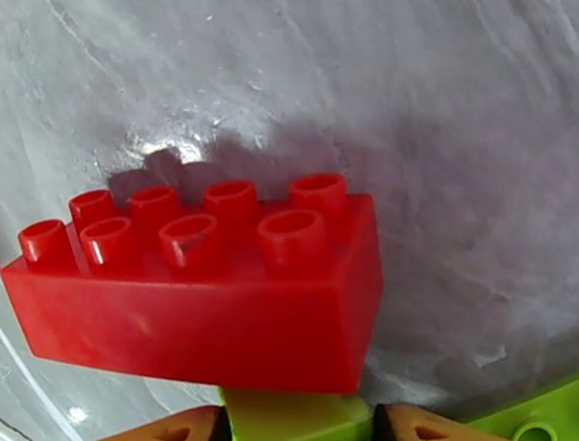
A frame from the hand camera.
Comparing how far the red lego at (196, 295) and the point at (161, 110) are from the camera, the nearer is the red lego at (196, 295).
Measured from the camera, the closer of the point at (403, 360) and the point at (533, 43) is the point at (533, 43).
The distance between the lens and the point at (16, 113) is 4.3 inches.
The camera sees the point at (520, 310) at a depth of 3.6 inches.
The distance from the camera to the point at (186, 301) is 2.8 inches.
From the lens, the point at (340, 351) is about 2.7 inches away.
A string stretched from the point at (533, 43) to the red lego at (196, 295) would measure 2.5 inches.
